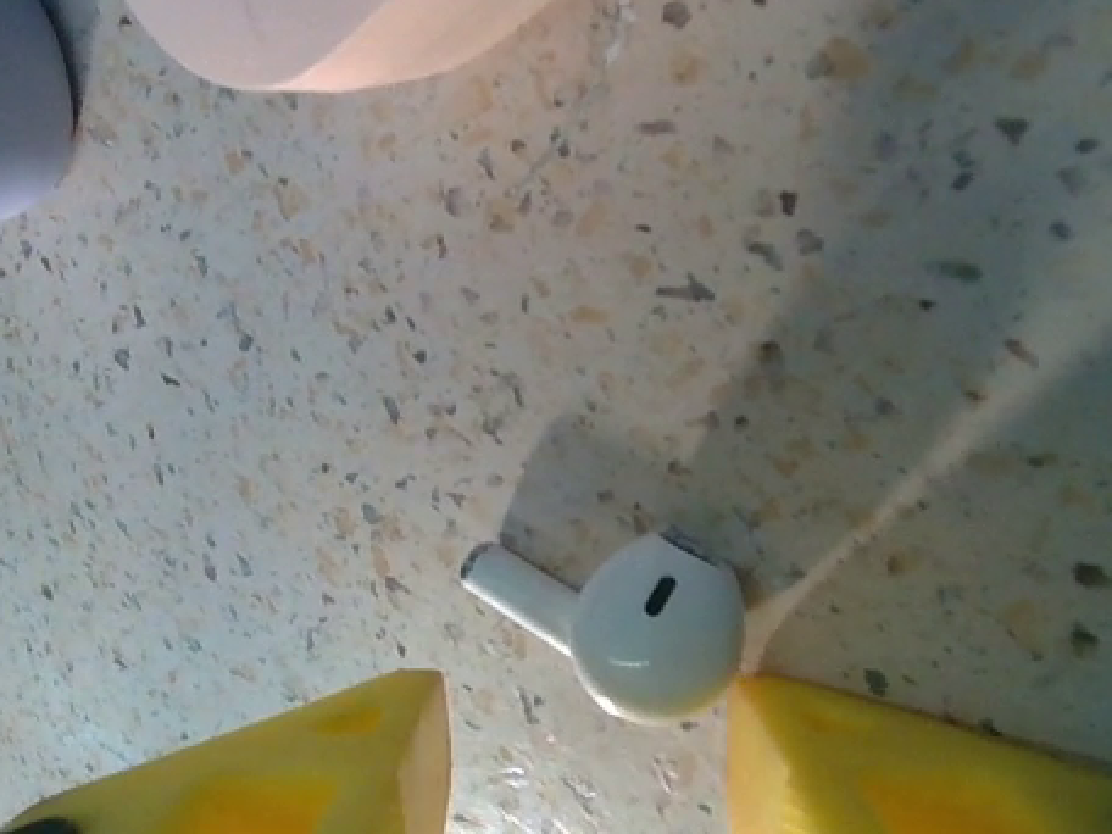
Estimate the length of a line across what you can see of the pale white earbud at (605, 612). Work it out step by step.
Physical size ≈ 1.5 cm
Edge pixels: (568, 655), (675, 534)
Size in the image = sqrt((675 - 568)^2 + (655 - 534)^2) = 162 px
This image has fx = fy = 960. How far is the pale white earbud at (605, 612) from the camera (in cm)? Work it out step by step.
Depth = focal length * physical size / size in the image = 960 * 1.5 / 162 = 8.9 cm
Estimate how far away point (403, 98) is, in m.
0.095
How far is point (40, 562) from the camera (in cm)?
18.1
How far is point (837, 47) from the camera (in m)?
0.069
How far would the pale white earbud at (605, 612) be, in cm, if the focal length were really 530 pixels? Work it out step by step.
Depth = focal length * physical size / size in the image = 530 * 1.5 / 162 = 4.9 cm
